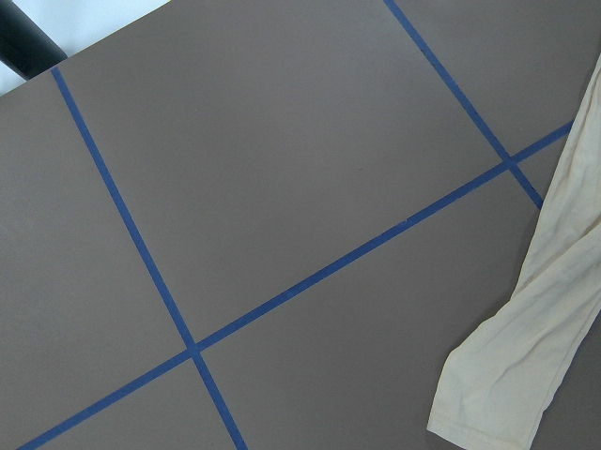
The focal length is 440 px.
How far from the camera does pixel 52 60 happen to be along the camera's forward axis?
0.610 m

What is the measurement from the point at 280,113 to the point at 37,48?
35.7cm

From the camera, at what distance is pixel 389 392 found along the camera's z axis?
1.451 feet

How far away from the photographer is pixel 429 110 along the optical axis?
19.71 inches

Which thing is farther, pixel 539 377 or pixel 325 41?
pixel 325 41

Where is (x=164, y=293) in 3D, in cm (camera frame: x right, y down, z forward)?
(-15.0, 7.3, 48.0)

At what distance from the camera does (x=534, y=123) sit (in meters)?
0.488

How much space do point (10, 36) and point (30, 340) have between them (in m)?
0.385

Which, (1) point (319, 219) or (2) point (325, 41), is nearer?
(1) point (319, 219)

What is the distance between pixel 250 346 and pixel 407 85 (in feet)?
1.129

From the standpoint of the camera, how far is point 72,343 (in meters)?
0.476

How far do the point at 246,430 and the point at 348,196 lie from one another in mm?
269

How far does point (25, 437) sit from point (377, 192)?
18.08 inches

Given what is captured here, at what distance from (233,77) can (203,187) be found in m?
0.142

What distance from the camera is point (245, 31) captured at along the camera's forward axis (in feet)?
1.770

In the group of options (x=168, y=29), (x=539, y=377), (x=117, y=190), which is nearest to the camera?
(x=539, y=377)

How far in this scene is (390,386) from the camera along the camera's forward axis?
0.443 meters

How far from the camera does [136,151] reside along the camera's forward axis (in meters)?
0.517

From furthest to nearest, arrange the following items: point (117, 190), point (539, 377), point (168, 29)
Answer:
point (168, 29), point (117, 190), point (539, 377)

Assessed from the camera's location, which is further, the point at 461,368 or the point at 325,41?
the point at 325,41

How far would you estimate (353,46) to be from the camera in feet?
1.721

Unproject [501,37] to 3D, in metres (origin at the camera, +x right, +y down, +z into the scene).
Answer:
(0.236, -0.224, 0.512)

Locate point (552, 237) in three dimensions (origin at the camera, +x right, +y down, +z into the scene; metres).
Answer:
(0.263, 0.011, 0.456)
